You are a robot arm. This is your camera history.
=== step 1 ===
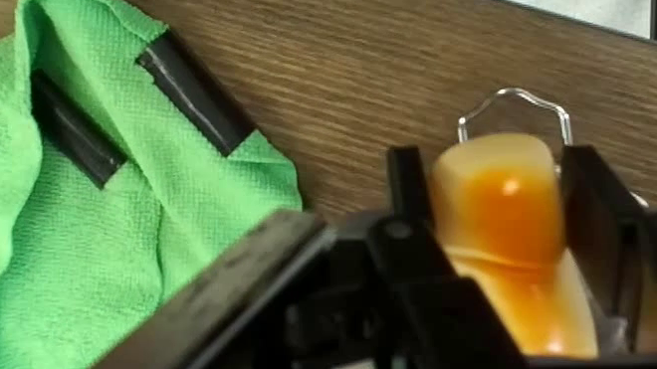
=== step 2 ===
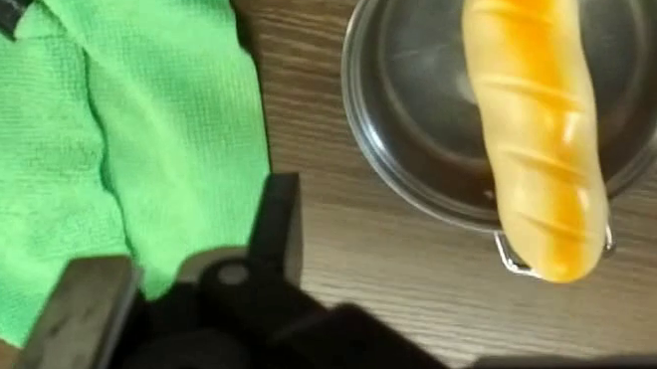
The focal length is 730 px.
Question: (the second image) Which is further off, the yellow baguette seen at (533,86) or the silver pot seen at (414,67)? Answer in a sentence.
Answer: Of the yellow baguette seen at (533,86) and the silver pot seen at (414,67), the camera is farther from the silver pot.

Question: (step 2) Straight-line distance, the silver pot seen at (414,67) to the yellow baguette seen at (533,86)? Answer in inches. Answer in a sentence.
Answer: Going straight from the silver pot seen at (414,67) to the yellow baguette seen at (533,86) covers 2.1 in.

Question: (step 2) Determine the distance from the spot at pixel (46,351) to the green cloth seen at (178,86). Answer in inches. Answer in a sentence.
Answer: The spot at pixel (46,351) and the green cloth seen at (178,86) sit about 6.2 in from each other.

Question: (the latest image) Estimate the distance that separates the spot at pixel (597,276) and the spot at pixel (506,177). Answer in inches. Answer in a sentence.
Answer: The spot at pixel (597,276) and the spot at pixel (506,177) are 3.2 in apart.

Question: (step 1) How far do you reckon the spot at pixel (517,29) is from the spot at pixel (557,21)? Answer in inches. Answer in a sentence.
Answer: The distance of the spot at pixel (517,29) from the spot at pixel (557,21) is about 0.5 in.

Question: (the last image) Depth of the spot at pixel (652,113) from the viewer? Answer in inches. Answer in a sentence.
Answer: The spot at pixel (652,113) has a depth from the camera of 8.6 in.

